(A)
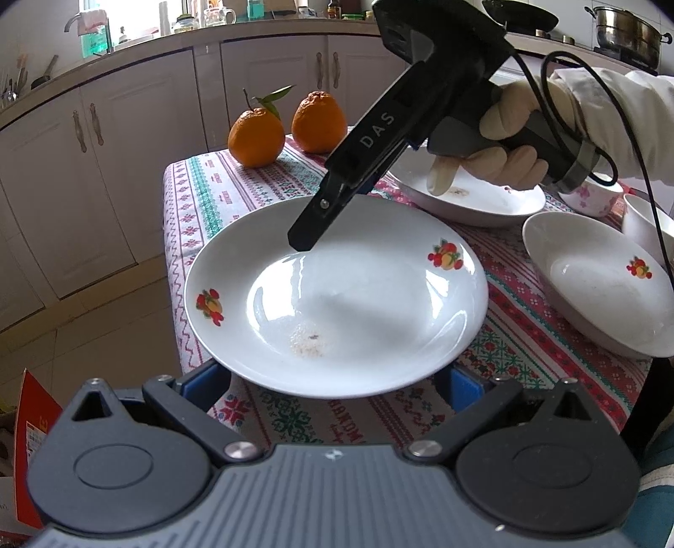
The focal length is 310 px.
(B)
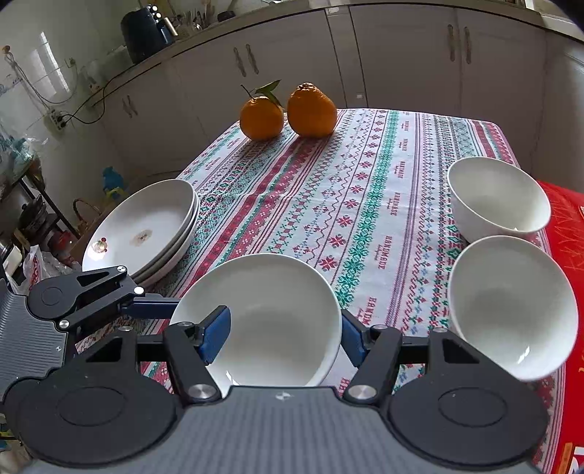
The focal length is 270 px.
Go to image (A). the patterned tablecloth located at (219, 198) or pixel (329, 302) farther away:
The patterned tablecloth located at (219, 198)
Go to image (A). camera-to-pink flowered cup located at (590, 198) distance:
28.3 cm
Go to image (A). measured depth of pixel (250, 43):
76.4 cm
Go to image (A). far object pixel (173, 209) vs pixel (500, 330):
Pixel (173, 209)
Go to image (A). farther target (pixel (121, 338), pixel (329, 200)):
Pixel (121, 338)
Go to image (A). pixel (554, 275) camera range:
22.0 cm
